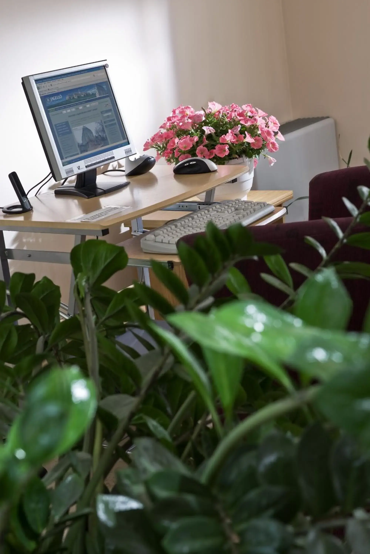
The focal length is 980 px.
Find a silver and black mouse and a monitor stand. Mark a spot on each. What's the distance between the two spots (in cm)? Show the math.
Silver and black mouse: at (194, 166), depth: about 307.1 cm
Monitor stand: at (89, 186), depth: about 302.8 cm
Offset in the image plane: about 33.4 cm
Depth offset = 307.1 - 302.8 = 4.3 cm
Straight-line distance = sqrt(offset in the image plane^2 + depth offset^2) = sqrt(33.4^2 + 4.3^2) = 33.7 cm
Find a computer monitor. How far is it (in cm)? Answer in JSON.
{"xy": [78, 125], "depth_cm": 295.7}
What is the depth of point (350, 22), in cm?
428.4
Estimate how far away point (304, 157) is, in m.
4.17
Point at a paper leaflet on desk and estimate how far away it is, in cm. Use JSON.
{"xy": [100, 213], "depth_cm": 271.0}
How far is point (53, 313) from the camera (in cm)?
144.0
